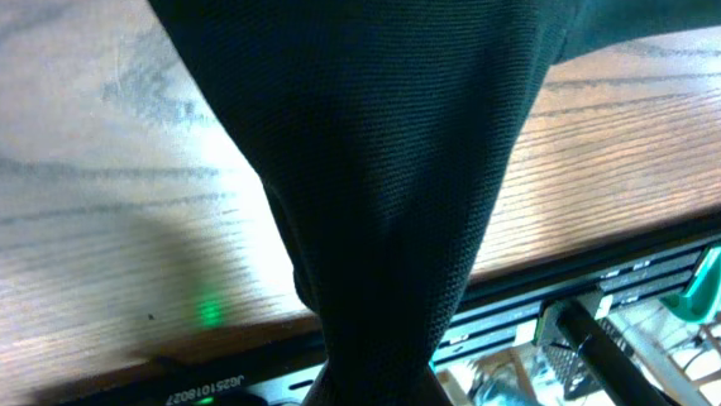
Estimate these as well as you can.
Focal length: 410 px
Which has more distance from the camera: the spot at pixel (633, 302) or the spot at pixel (648, 138)?
Answer: the spot at pixel (633, 302)
Checking: how far is the spot at pixel (681, 294) from my camera right now (m)?
Answer: about 0.324 meters
Which one is deeper in the image, the spot at pixel (701, 337) or the spot at pixel (128, 58)?
Answer: the spot at pixel (701, 337)
Who is nearer to the camera, the spot at pixel (29, 324) or the spot at pixel (493, 329)?
Answer: the spot at pixel (29, 324)
So how far is the spot at pixel (493, 329) from the spot at pixel (128, 58) (m)?
Answer: about 0.268 meters
If you measured straight from the spot at pixel (648, 138) to the spot at pixel (29, 324) with a ruler, what would you get (m)?
Answer: about 0.362 meters
